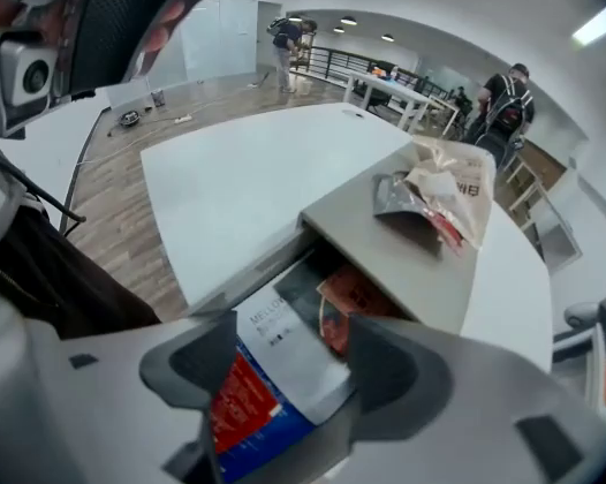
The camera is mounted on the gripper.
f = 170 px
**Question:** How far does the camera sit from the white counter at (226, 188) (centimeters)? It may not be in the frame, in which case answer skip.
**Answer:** 18.8

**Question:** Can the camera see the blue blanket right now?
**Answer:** No

